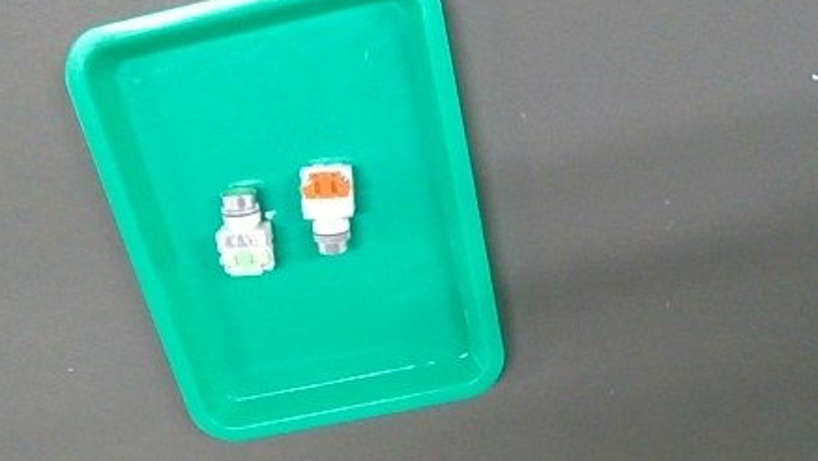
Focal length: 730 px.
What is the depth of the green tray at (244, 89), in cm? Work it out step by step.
True size ≈ 26.3 cm
Edges: (128, 247), (471, 168)
Size in the image = √((471 − 128)² + (247 − 168)²) = 352 px
Depth = focal length × true size / size in the image = 730 × 26.3 / 352 = 54.5 cm
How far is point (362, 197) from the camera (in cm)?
55.7
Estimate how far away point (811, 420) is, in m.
0.64
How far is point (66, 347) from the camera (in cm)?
60.5
